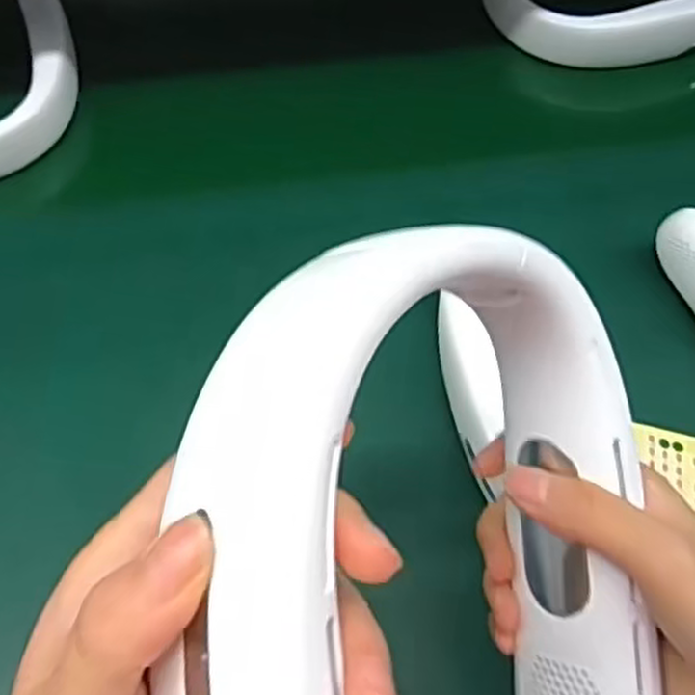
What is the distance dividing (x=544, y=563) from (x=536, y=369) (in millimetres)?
87

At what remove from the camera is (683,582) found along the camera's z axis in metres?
0.256

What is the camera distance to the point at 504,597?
0.992ft

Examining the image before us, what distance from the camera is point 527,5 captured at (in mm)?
574

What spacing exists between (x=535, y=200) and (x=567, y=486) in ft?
0.942

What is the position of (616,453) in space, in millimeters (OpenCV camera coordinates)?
(93, 33, 275)

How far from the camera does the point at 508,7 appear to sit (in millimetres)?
587

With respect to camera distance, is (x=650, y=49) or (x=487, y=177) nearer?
(x=487, y=177)

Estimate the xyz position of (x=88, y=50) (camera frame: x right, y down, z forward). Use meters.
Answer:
(-0.742, -0.849, 1.961)

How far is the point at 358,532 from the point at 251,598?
26 millimetres

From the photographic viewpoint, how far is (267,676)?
16.8 centimetres

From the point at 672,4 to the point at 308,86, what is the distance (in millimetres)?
310

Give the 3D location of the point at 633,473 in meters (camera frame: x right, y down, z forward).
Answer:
(0.101, 0.041, 0.283)

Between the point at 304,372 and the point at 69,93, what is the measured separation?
46.8 cm

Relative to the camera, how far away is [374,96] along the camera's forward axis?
21.97 inches

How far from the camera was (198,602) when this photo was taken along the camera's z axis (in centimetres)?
17.0

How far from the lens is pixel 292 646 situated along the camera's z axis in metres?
0.165

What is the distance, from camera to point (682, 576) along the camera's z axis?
256 millimetres

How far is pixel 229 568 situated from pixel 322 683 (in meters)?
0.029
